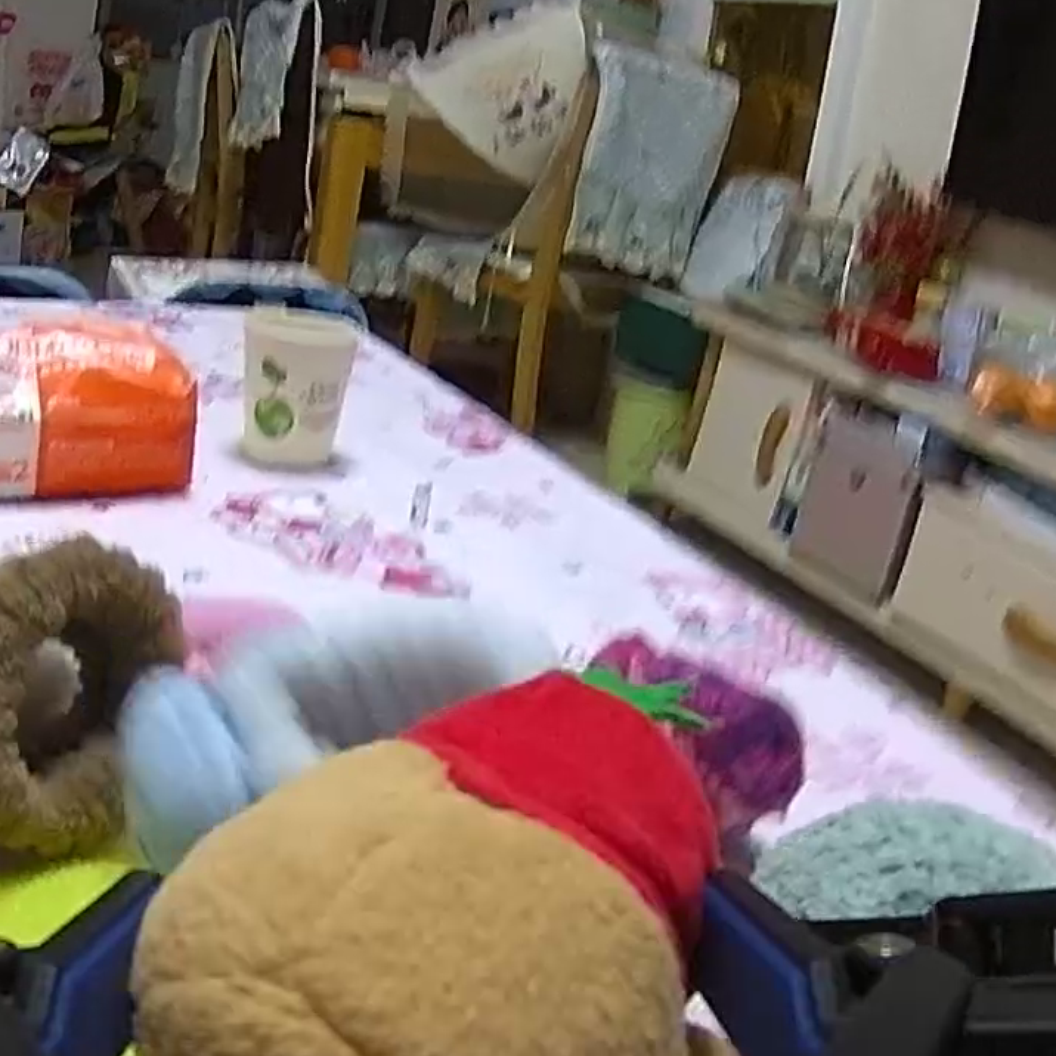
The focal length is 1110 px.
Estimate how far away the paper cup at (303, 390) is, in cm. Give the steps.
Real size ~ 5.0 cm
Edges: (245, 382), (343, 397)
Size in pixels = sqrt((343 - 245)**2 + (397 - 382)**2) = 99 px
Depth = focal length * real size / size in pixels = 1110 * 5.0 / 99 = 56.1 cm
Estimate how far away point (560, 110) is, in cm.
170.4
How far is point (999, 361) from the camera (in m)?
1.316
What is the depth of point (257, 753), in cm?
18.4
